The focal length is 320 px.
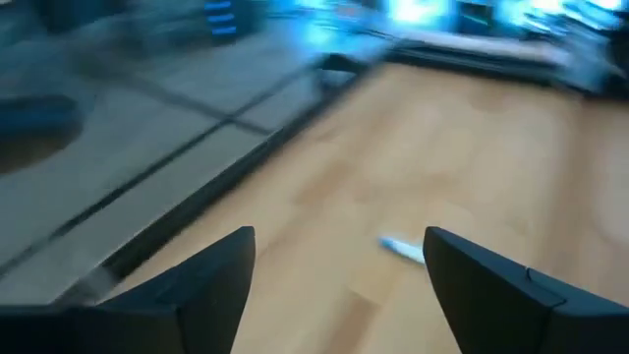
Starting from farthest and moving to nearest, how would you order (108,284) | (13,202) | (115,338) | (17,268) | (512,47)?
1. (13,202)
2. (17,268)
3. (512,47)
4. (108,284)
5. (115,338)

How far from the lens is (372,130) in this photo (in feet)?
1.54

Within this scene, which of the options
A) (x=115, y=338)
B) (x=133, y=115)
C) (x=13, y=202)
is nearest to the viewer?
(x=115, y=338)

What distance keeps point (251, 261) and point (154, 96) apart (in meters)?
2.91

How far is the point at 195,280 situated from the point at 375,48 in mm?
673

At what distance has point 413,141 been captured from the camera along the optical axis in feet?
1.45

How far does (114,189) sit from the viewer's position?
1.74 meters

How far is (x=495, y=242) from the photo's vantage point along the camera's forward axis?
30.8cm

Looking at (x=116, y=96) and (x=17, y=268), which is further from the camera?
(x=116, y=96)

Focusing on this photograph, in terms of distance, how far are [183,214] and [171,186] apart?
150.7 centimetres

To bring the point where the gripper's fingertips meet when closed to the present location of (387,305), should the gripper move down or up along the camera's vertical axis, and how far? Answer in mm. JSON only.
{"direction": "down", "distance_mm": 89}

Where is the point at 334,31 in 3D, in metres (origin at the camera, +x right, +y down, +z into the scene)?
(0.193, -1.590, 3.404)

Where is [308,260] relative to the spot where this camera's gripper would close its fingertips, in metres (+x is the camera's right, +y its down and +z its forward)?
(-0.019, 0.060, 0.206)

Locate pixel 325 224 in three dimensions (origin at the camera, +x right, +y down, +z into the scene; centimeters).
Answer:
(1.0, 4.8, 34.7)

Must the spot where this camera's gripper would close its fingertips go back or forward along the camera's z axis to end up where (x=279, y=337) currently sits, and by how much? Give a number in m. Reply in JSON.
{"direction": "forward", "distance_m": 0.152}

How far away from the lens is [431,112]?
49.0cm

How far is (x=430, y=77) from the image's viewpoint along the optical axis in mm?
577

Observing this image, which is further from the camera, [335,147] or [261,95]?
[261,95]

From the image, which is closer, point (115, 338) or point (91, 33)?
point (115, 338)

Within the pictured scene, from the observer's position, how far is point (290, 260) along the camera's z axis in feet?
1.04

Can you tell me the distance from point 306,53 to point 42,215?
239.6 cm

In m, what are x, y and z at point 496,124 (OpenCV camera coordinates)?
(0.257, -0.080, 0.451)

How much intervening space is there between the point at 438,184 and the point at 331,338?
0.21 m

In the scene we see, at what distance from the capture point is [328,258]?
0.31 meters

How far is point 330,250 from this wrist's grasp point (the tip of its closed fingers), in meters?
0.22

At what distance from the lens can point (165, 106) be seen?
96.87 inches

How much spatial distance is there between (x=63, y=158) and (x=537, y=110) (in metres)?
2.50
